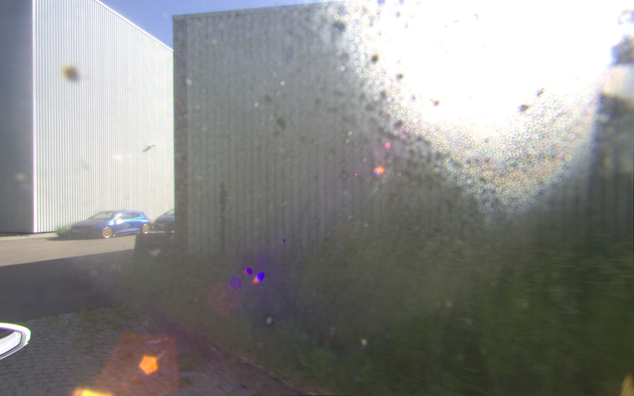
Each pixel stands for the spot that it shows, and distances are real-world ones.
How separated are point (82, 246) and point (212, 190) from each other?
29.1ft

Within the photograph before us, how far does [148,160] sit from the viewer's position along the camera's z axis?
83.1 feet

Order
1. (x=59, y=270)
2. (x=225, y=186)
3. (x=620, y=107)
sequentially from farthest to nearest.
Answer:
(x=59, y=270)
(x=225, y=186)
(x=620, y=107)

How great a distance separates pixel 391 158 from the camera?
20.6ft

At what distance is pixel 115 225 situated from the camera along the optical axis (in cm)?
1687

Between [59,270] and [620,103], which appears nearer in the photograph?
[620,103]

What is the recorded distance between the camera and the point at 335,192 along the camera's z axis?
21.7 feet

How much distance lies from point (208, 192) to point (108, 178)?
1871 cm

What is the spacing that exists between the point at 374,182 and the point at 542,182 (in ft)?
9.45

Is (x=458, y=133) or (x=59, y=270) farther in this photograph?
(x=59, y=270)

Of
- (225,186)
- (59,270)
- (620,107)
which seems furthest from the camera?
(59,270)

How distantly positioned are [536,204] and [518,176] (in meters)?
0.54

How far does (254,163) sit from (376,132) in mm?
2667

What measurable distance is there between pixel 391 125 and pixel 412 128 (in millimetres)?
407

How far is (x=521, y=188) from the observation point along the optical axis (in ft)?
18.7

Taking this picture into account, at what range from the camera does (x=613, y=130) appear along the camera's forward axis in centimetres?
533

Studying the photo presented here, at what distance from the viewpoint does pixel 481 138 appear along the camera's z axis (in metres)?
5.86

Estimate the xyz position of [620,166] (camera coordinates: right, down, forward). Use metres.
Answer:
(4.98, -0.60, 5.32)

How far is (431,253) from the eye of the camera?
12.9 ft

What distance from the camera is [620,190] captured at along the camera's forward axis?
534 centimetres

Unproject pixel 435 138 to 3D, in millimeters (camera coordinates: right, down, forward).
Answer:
(2201, -1181, 6073)

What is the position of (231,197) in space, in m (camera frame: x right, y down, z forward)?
(-1.89, -0.15, 7.17)

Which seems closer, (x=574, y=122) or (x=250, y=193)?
(x=574, y=122)
